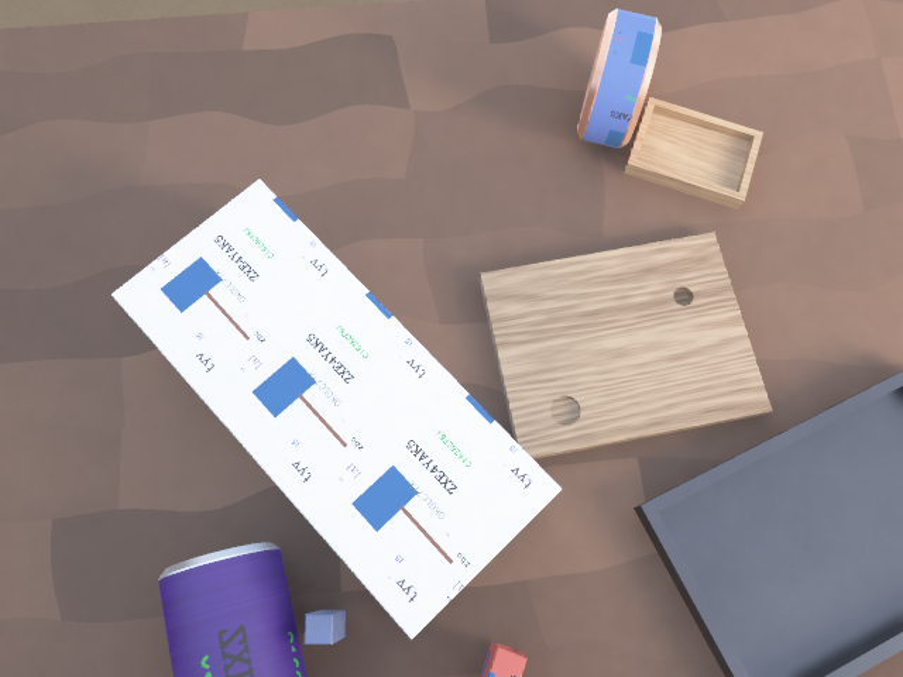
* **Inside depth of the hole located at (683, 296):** 8 mm
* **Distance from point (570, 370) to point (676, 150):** 184 mm
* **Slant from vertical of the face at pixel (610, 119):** 18 degrees
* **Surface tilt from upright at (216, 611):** 86 degrees
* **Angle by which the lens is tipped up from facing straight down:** 17 degrees
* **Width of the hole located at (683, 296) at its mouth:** 13 mm
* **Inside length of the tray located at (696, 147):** 73 mm
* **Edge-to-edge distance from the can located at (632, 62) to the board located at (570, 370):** 68 mm
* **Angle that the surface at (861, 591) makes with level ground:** 0 degrees
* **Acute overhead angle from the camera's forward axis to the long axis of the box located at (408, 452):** 46 degrees
